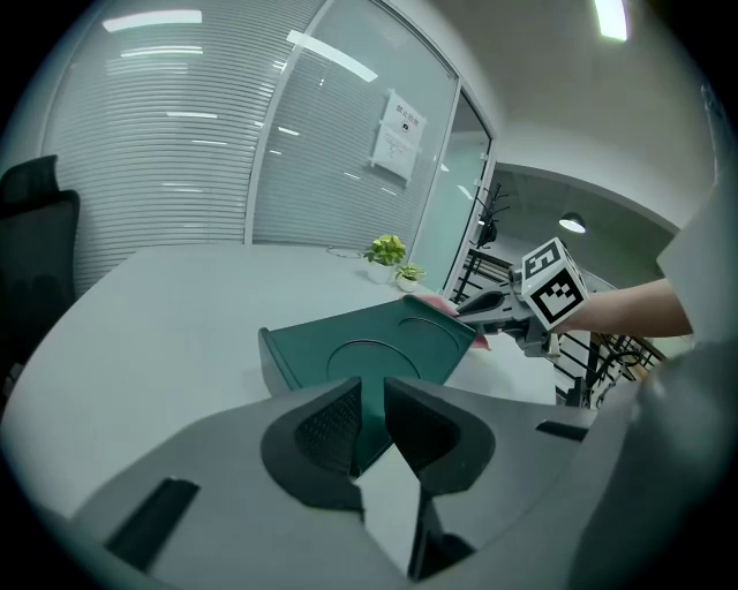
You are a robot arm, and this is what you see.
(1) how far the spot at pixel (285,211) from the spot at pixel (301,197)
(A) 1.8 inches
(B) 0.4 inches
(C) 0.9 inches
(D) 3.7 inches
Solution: (D) 3.7 inches
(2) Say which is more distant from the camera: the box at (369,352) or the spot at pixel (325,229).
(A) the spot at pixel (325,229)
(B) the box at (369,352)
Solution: (A) the spot at pixel (325,229)
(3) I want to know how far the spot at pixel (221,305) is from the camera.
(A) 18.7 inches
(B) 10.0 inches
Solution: (B) 10.0 inches
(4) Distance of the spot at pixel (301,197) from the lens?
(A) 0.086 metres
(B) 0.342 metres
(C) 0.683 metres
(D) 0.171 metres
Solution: (C) 0.683 metres
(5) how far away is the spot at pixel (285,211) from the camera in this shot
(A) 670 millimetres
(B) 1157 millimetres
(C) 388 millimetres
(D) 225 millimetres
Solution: (A) 670 millimetres
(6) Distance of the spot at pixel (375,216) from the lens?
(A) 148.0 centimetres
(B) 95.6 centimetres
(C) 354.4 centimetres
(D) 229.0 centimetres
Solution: (B) 95.6 centimetres
